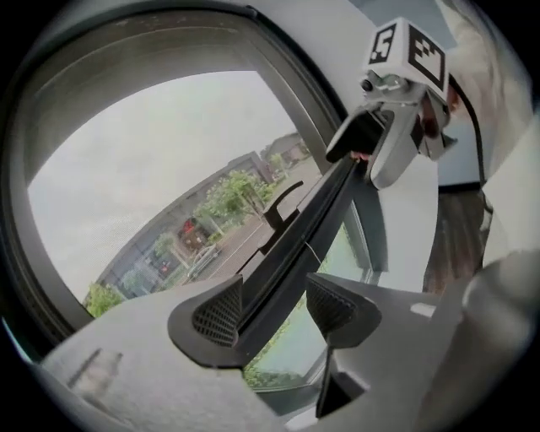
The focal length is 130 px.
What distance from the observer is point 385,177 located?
3.38 inches

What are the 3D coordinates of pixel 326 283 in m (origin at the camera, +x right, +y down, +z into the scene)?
(0.043, 0.057, 0.089)

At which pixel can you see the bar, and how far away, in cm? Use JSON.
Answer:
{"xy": [295, 245], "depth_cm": 20.7}

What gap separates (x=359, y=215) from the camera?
585 millimetres

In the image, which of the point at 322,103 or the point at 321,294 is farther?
the point at 322,103

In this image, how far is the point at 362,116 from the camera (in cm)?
12.6

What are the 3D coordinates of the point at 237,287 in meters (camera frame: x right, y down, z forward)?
(-0.028, 0.062, 0.096)

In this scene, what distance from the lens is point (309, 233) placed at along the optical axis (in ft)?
0.75

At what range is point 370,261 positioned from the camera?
0.71 metres

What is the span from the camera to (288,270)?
19.3 cm

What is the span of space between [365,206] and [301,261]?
53.5 centimetres

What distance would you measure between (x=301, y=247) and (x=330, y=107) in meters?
0.45

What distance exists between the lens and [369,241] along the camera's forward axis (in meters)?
0.64

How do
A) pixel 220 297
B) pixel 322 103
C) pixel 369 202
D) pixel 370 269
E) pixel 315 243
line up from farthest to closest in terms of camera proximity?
pixel 370 269 → pixel 369 202 → pixel 322 103 → pixel 315 243 → pixel 220 297

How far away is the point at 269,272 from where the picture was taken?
17.6 centimetres

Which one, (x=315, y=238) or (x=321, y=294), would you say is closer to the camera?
(x=321, y=294)

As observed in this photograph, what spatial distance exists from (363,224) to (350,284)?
2.229 feet

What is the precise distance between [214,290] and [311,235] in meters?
0.19
